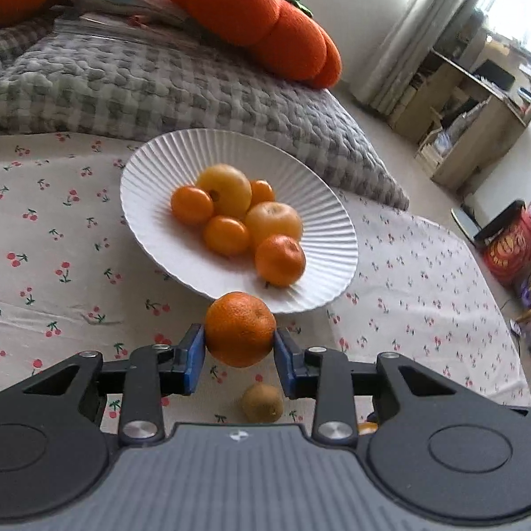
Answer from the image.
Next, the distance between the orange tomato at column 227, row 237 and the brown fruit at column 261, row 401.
Around 125 mm.
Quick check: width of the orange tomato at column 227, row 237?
Around 37 mm.
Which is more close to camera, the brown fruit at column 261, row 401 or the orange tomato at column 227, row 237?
The brown fruit.
